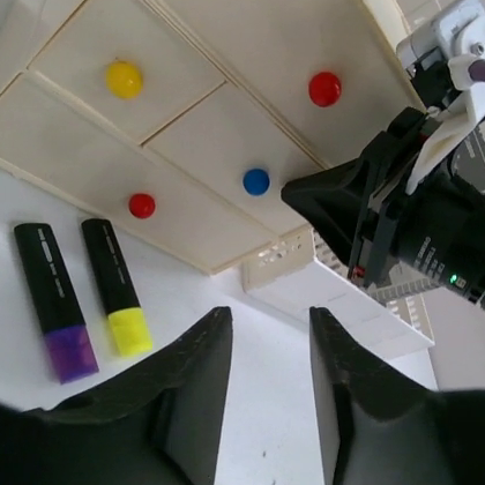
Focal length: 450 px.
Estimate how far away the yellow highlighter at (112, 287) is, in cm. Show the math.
Real size ≈ 2.2 cm
Opposite edges: (100, 292), (131, 281)
Apparent size = sqrt((131 - 100)^2 + (292 - 281)^2) = 33 px
Distance = focal length * real size / apparent size = 450 * 2.2 / 33 = 30.0 cm
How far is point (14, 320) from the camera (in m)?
0.265
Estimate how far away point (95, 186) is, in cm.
31.8
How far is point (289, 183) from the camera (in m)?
0.325
